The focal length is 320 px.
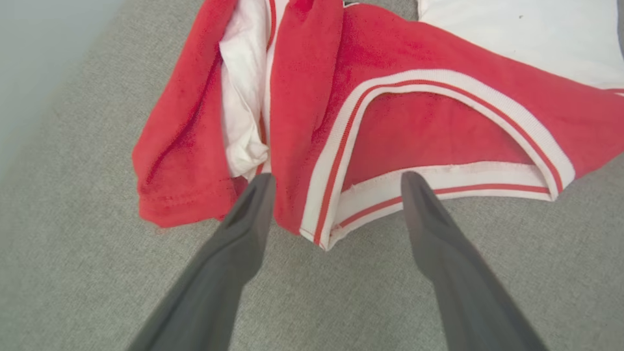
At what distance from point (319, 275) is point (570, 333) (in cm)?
15.7

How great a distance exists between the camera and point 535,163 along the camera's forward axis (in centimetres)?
17.5

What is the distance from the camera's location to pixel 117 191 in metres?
0.254

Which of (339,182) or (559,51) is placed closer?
(339,182)

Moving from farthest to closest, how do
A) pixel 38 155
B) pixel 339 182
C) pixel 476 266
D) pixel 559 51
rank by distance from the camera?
1. pixel 38 155
2. pixel 559 51
3. pixel 339 182
4. pixel 476 266

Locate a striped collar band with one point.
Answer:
[352, 130]

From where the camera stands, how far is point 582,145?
0.163 meters

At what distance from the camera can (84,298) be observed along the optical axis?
0.245m

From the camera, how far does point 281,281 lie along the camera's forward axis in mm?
208

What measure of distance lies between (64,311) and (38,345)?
0.111ft

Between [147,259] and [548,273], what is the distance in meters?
0.263

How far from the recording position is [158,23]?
0.280m

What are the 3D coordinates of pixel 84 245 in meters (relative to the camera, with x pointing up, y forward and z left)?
(-0.051, 0.254, 0.168)

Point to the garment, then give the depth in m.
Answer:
(429, 124), 0.176 m

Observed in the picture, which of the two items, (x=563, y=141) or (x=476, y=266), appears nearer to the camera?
(x=476, y=266)

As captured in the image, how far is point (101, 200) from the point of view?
257mm

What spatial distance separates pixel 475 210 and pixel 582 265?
0.075 meters

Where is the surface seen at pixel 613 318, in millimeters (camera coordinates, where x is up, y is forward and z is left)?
(-89, 172, -184)

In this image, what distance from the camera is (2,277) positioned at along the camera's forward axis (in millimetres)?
276
